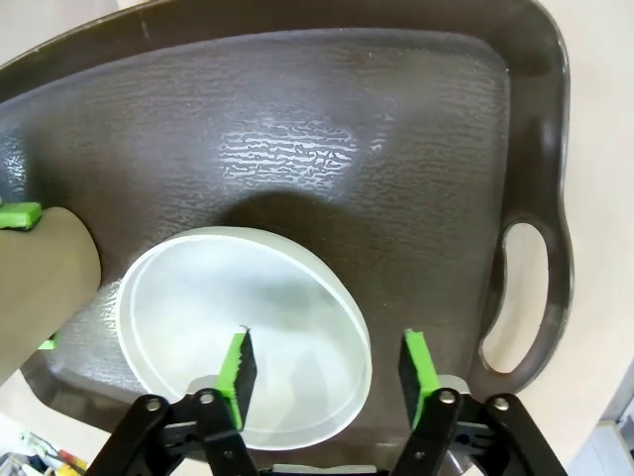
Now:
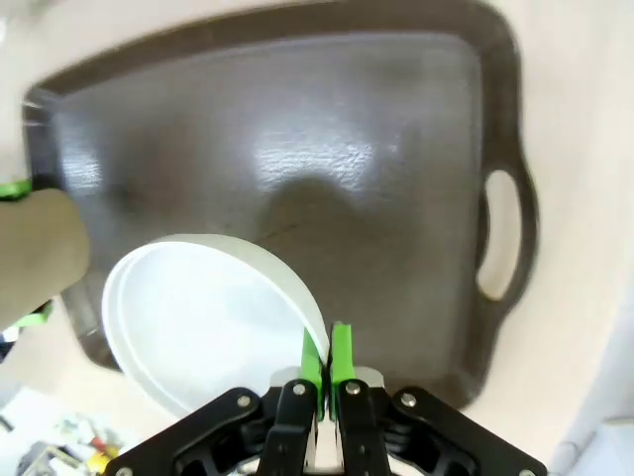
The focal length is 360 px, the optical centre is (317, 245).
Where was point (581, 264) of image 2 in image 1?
[599, 324]
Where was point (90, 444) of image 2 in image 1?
[57, 456]
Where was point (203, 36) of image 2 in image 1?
[137, 28]
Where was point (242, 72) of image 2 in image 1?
[188, 77]
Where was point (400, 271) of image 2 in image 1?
[389, 337]
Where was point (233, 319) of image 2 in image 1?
hidden
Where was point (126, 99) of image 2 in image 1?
[53, 110]
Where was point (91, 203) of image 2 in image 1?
hidden
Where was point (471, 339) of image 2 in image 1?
hidden
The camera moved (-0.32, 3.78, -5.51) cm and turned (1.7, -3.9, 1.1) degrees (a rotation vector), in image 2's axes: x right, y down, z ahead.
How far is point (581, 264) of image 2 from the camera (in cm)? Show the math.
Same point in image 1: (599, 324)
Lens distortion: too large to triangulate
Estimated depth: about 21.6 cm
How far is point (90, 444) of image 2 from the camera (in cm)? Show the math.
Same point in image 1: (57, 456)
Lens distortion: too large to triangulate
Estimated depth: about 65.9 cm
